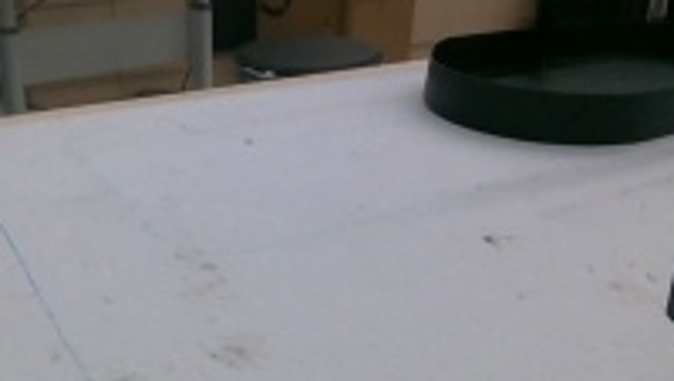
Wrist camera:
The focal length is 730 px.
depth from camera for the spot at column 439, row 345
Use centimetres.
Approximately 25.1 cm.
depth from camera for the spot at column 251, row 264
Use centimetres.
Approximately 29.6 cm.
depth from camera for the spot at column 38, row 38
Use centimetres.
Approximately 187.7 cm.
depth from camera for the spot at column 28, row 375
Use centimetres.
Approximately 21.4 cm.
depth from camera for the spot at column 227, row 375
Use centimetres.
Approximately 22.4 cm.
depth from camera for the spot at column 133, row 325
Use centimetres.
Approximately 24.6 cm.
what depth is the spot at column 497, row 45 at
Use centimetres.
It's roughly 60.1 cm from the lens.
